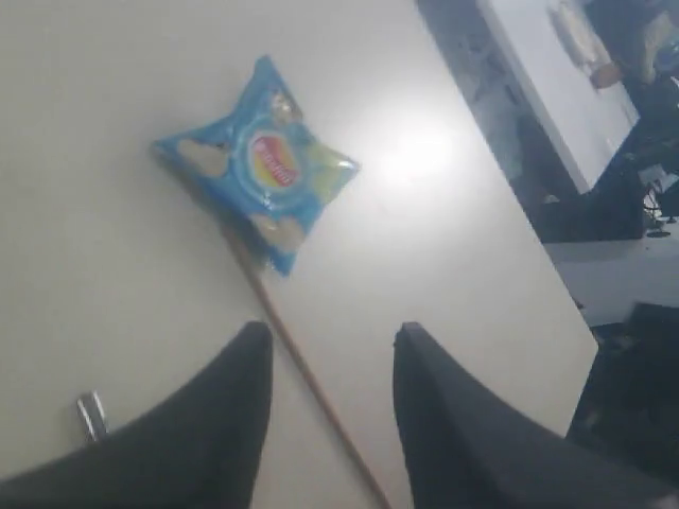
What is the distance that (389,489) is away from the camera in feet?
1.268

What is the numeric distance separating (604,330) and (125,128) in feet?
6.223

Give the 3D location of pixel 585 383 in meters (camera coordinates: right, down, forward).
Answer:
(0.334, 0.206, 0.713)

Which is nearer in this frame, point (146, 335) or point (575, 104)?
point (146, 335)

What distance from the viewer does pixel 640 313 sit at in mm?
1751

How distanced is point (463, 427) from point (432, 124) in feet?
2.192

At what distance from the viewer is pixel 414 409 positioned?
0.100 meters

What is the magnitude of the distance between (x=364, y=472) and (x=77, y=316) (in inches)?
8.78

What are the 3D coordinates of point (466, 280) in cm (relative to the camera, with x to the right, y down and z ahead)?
(14.7, 5.7, 59.9)

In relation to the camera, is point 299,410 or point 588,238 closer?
point 299,410

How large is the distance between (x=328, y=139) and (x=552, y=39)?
130.6cm

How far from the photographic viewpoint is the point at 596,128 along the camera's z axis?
1487 mm

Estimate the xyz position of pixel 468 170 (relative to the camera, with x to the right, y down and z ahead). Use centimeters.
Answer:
(18.2, -8.5, 73.3)

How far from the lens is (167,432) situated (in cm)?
7.0

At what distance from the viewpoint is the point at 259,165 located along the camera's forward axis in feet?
1.229

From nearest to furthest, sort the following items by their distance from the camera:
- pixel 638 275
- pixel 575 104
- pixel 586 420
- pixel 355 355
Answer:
pixel 355 355
pixel 575 104
pixel 638 275
pixel 586 420

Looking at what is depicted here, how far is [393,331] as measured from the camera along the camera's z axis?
46.4 cm

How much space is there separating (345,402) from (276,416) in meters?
0.065

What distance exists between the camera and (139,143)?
1.155 ft

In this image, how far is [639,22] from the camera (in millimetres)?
2250

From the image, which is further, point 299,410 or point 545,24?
point 545,24

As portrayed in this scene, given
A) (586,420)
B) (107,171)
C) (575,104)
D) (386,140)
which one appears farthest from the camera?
(586,420)

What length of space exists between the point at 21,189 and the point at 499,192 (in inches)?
25.54
